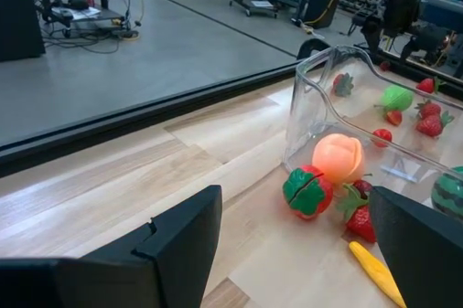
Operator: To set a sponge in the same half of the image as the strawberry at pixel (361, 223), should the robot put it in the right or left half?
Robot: right
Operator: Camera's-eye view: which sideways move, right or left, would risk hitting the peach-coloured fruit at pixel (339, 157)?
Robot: right
